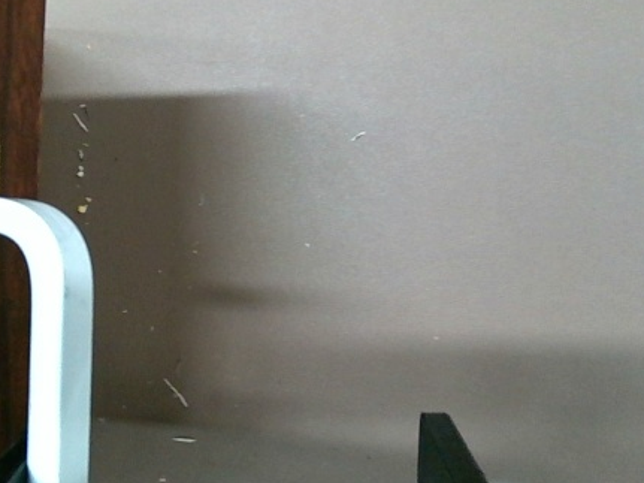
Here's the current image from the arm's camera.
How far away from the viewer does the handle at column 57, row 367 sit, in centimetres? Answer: Its depth is about 11.8 cm.
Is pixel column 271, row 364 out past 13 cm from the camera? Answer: Yes
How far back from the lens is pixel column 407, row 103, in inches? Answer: About 10.4 in from the camera.
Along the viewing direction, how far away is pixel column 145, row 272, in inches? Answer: Maybe 11.1 in.
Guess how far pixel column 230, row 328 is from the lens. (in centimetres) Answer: 27.8 cm or so.
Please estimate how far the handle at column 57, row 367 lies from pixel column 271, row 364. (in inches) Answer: 6.5 in
